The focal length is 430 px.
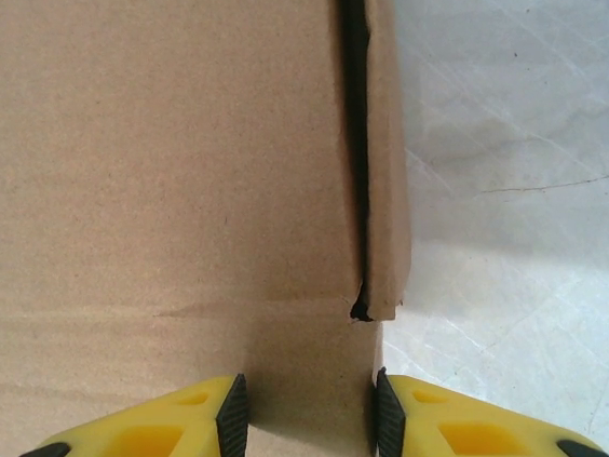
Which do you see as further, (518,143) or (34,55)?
(34,55)

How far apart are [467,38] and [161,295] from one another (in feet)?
0.381

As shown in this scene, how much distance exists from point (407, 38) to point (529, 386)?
110 mm

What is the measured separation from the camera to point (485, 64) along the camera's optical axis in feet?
0.388

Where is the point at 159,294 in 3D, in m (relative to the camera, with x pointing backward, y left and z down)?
(-0.130, 0.045, 0.020)

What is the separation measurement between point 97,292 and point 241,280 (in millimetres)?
60

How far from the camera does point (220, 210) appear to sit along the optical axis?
119 mm

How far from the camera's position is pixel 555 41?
0.112 m

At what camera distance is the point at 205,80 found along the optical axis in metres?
0.120

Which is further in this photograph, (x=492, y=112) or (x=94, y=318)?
(x=94, y=318)

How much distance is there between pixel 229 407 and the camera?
0.075 meters

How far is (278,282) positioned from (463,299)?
5.9 centimetres

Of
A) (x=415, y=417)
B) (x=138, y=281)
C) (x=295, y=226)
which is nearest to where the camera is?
(x=415, y=417)

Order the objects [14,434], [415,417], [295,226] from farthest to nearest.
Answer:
[14,434] > [295,226] > [415,417]

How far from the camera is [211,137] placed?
120 mm

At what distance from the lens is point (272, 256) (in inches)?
4.41

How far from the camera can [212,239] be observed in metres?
0.121

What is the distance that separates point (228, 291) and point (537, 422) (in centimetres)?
7.9

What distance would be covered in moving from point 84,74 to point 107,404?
112mm

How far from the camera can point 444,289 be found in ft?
0.429

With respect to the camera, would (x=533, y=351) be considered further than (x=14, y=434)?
No

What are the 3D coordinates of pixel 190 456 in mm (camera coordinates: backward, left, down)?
(-58, 16, 32)

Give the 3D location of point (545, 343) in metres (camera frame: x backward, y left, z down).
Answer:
(-0.124, -0.071, 0.034)
